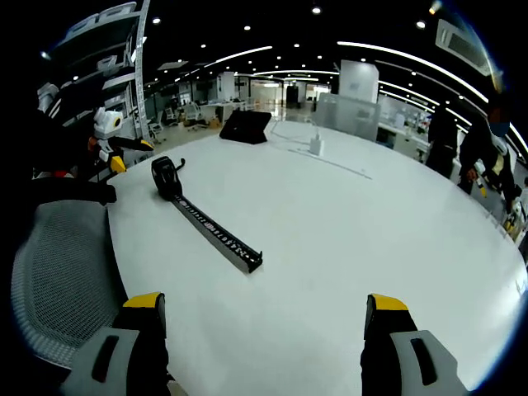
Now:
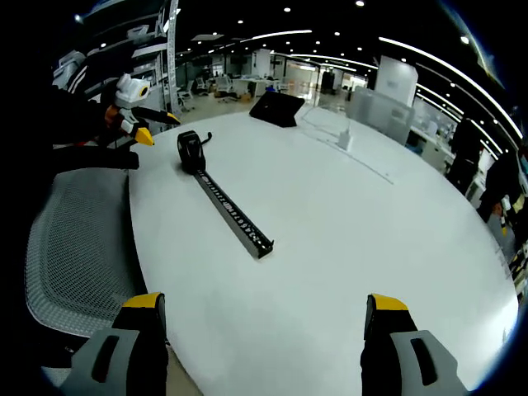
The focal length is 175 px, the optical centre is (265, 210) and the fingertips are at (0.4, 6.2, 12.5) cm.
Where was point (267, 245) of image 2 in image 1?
[255, 258]
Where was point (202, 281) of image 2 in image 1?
[194, 304]
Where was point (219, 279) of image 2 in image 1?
[211, 299]
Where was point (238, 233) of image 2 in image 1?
[224, 251]
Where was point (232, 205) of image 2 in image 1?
[213, 224]
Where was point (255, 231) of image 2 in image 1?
[241, 246]
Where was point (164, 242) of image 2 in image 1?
[149, 270]
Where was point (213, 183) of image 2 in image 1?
[191, 206]
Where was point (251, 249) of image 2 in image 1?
[240, 265]
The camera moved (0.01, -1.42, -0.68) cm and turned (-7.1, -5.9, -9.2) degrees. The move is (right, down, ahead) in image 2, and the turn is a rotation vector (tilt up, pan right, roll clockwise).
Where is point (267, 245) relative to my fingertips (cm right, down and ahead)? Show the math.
In image 1: (255, 258)
Lens distortion: small
With the camera's turn undone = (255, 258) rotated by (7.1, 5.9, 9.2) degrees = (267, 235)
Disparity in y = 235 - 245 = -10 px
Pixels from centre = 235 - 210 = 25 px
Depth = (focal length * move down - pixels from centre * move ahead) / disparity = (175 * (-1.42) - 25 * (-0.68)) / (-10) = (-248.5 - (-17)) / (-10) = -231.5 / (-10) = 23.1 cm
Right of the camera = (x - centre x) * depth / focal length = (267 - 265) * 23.1 / 175 = 0.3 cm
Down from the camera = (y - centre y) * depth / focal length = (245 - 210) * 23.1 / 175 = 4.6 cm
Offset = (right, down, depth) - fingertips = (0.3, 4.6, 23.1) - (0.4, 6.2, 12.5) = (-0.1, -1.6, 10.6) cm
Between the fingers? no
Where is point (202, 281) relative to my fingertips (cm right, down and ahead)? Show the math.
In image 1: (194, 304)
Lens distortion: too large to triangulate
Depth by eye: about 19.5 cm
Right of the camera: about -7.9 cm
Down from the camera: about 8.9 cm
Offset = (right, down, depth) - fingertips = (-7.9, 8.9, 19.5) - (0.4, 6.2, 12.5) = (-8.3, 2.7, 7.0) cm
Between the fingers? no
